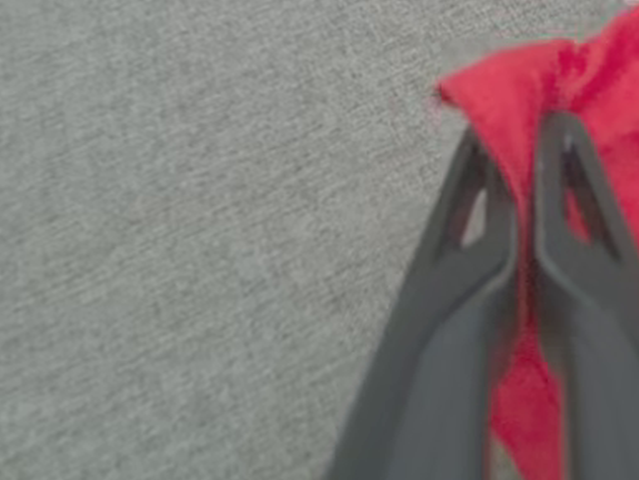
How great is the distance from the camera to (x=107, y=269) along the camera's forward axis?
0.178m

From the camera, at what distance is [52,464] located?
16.6cm

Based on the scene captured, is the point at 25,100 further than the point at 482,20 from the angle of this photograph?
Yes

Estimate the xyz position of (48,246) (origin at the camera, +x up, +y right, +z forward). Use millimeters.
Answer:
(0, -53, 185)

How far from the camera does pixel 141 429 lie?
162 millimetres

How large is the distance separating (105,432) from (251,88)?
0.071 m

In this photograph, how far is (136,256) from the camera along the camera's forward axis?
0.580 feet

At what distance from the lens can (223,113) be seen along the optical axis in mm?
184

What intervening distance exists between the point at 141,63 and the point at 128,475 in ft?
0.291

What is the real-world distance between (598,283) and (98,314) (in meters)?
0.120

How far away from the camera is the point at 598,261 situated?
76 mm

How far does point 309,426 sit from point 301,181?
4.7cm

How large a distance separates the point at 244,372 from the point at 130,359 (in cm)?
2.3

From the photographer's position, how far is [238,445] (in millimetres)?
155

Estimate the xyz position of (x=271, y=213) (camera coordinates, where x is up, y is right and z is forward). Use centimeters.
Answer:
(0.5, -0.9, 17.0)

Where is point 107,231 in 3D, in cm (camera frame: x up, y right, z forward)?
(0.3, -4.1, 18.2)

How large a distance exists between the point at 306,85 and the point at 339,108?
11 mm

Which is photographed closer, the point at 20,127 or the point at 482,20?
the point at 482,20

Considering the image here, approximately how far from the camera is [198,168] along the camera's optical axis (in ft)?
0.592

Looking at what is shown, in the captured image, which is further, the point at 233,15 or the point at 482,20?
the point at 233,15

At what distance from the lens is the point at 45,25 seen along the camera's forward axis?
8.46 inches
